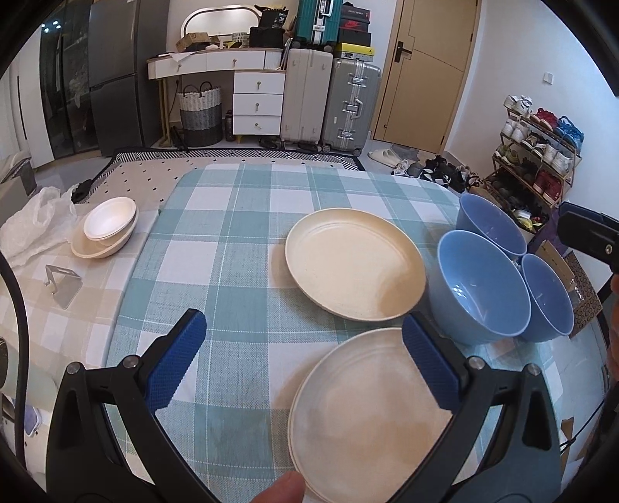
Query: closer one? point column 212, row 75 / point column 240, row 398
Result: point column 240, row 398
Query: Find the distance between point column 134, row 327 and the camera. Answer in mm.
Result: 258
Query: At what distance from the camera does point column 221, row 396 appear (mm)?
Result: 224
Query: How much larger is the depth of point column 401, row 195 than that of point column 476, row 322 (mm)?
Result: 393
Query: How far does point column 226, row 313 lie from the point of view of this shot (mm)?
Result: 306
